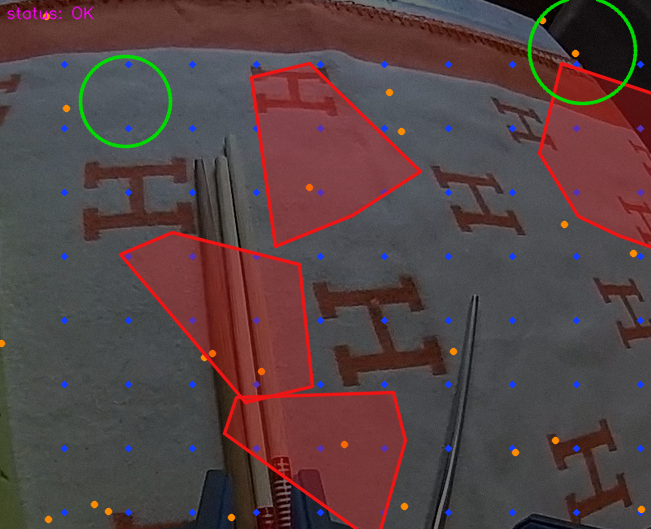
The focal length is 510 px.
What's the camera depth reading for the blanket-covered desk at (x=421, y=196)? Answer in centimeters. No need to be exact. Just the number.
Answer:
25
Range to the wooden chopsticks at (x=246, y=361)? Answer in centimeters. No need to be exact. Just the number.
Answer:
17
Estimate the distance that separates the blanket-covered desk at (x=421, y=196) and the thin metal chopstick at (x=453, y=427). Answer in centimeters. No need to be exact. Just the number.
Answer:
12
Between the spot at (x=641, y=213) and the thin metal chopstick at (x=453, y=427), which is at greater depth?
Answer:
spot at (x=641, y=213)
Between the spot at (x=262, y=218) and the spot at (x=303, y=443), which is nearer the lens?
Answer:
spot at (x=303, y=443)
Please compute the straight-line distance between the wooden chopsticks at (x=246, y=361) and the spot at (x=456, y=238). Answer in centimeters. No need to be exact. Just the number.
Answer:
13
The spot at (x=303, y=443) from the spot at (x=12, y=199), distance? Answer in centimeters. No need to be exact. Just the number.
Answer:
16
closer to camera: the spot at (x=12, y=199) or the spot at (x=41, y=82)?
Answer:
spot at (x=12, y=199)
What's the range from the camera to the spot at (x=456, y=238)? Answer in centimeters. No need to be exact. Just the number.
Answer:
24
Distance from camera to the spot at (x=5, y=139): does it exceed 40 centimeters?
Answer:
no
